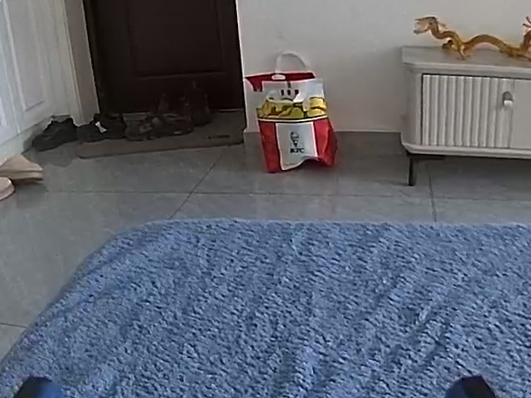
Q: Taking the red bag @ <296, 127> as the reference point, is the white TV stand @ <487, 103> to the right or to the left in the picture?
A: Right.
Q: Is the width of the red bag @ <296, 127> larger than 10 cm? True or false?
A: True.
